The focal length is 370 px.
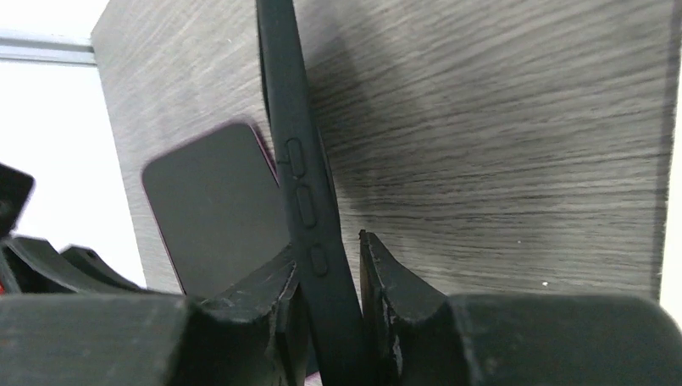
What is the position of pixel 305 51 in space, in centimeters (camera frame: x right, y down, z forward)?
(-1.7, -6.8, 17.5)

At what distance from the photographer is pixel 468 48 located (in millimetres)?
121

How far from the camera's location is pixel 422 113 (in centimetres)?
13.7

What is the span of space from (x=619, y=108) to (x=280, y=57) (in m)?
0.090

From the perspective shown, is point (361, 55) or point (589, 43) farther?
point (361, 55)

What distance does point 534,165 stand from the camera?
11.2 centimetres

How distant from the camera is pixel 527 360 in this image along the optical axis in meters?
0.030

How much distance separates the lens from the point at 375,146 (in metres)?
0.155

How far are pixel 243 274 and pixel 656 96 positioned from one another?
0.232m

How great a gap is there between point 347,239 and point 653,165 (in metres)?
0.118

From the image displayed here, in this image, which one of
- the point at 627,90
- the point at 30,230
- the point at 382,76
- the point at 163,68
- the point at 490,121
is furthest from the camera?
the point at 30,230

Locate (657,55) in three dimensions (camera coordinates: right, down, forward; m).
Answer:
(0.077, -0.034, 0.088)

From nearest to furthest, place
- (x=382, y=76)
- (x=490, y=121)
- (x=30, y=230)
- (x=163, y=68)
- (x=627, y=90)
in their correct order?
1. (x=627, y=90)
2. (x=490, y=121)
3. (x=382, y=76)
4. (x=163, y=68)
5. (x=30, y=230)

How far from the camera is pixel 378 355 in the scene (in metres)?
0.085

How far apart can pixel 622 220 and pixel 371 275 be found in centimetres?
7.1

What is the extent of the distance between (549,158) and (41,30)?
562mm

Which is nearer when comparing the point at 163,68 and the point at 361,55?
the point at 361,55

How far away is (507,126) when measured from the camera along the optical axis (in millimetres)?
116

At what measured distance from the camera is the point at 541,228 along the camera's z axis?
0.374 ft

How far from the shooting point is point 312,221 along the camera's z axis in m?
0.088

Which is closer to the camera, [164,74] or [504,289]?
[504,289]

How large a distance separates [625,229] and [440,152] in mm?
60

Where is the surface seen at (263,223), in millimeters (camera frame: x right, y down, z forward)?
(-47, 19, 223)
